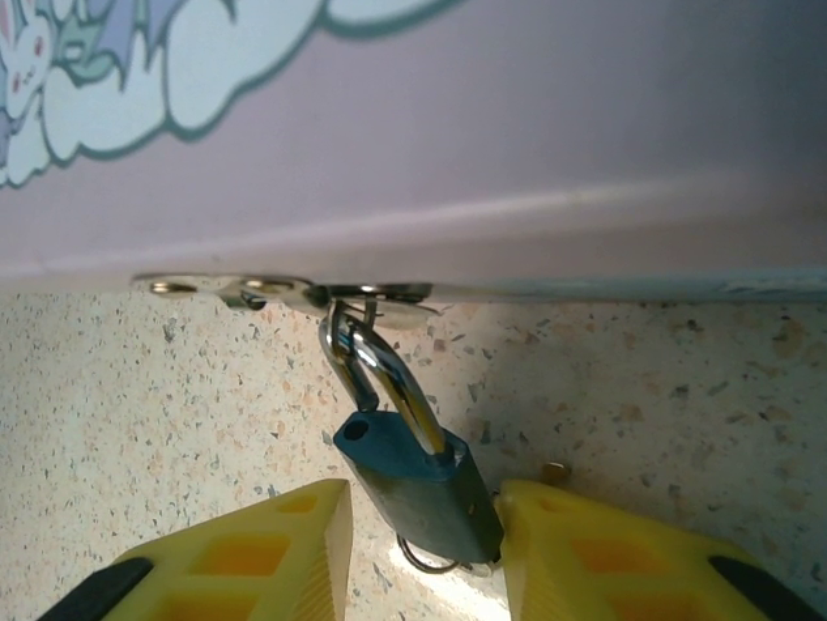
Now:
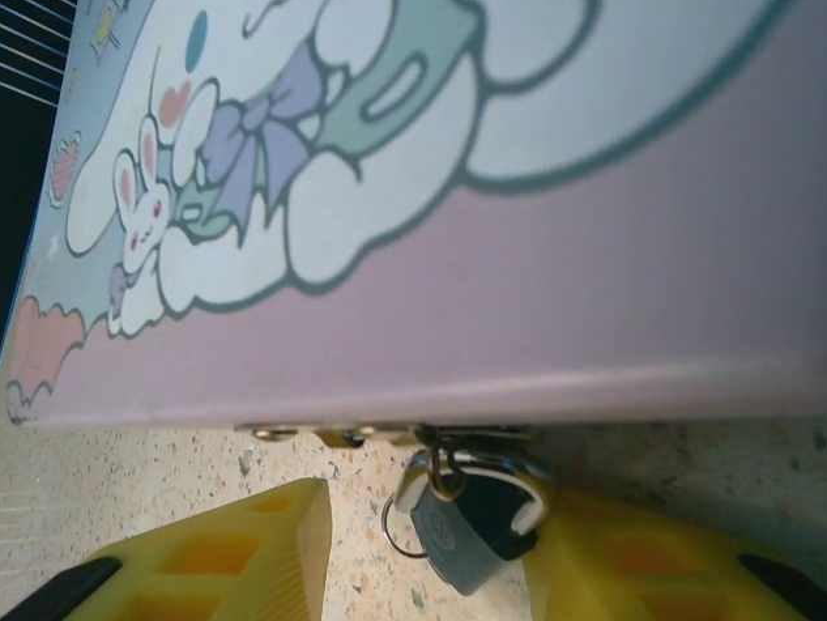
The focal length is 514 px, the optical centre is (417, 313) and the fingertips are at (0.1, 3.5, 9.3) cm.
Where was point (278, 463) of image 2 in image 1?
[202, 328]
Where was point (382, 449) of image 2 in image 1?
[295, 310]
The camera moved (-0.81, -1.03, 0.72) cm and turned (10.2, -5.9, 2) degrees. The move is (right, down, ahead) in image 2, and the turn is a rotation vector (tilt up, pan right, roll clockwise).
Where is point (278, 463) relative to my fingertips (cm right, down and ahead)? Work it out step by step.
Match in image 1: (202, 328)
Lens distortion: small
Without the rotation = (202, 328) rotated by (-10.2, 5.9, -2) degrees = (260, 425)
Disparity in y = 425 − 463 = -38 px
Pixels from centre = 425 − 313 = 112 px
Depth = (focal length × move down − pixels from centre × move ahead) ÷ disparity = (514 × (-1.03) − 112 × 0.72) ÷ (-38) = (-529.42 − 80.64) ÷ (-38) = -610.06 ÷ (-38) = 16.1 cm
Right of the camera = (x − centre x) × depth ÷ focal length = (278 − 417) × 16.1 ÷ 514 = -4.4 cm
Down from the camera = (y − centre y) × depth ÷ focal length = (463 − 313) × 16.1 ÷ 514 = 4.7 cm
Offset = (right, down, depth) − fingertips = (-4.4, 4.7, 16.1) − (0.1, 3.5, 9.3) = (-4.5, 1.2, 6.8) cm
Is that point where the fingertips would close? no
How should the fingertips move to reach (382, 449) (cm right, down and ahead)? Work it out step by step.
Match in image 1: (295, 310)
Lens distortion: small
Without the rotation = (295, 310) rotated by (-10.2, 5.9, -2) degrees = (350, 405)
Disparity in y = 405 − 449 = -44 px
Pixels from centre = 405 − 313 = 92 px
Depth = (focal length × move down − pixels from centre × move ahead) ÷ disparity = (514 × (-1.03) − 92 × 0.72) ÷ (-44) = (-529.42 − 66.24) ÷ (-44) = -595.66 ÷ (-44) = 13.5 cm
Right of the camera = (x − centre x) × depth ÷ focal length = (382 − 417) × 13.5 ÷ 514 = -0.9 cm
Down from the camera = (y − centre y) × depth ÷ focal length = (449 − 313) × 13.5 ÷ 514 = 3.6 cm
Offset = (right, down, depth) − fingertips = (-0.9, 3.6, 13.5) − (0.1, 3.5, 9.3) = (-1.0, 0.1, 4.2) cm
Is that point where the fingertips would close? no
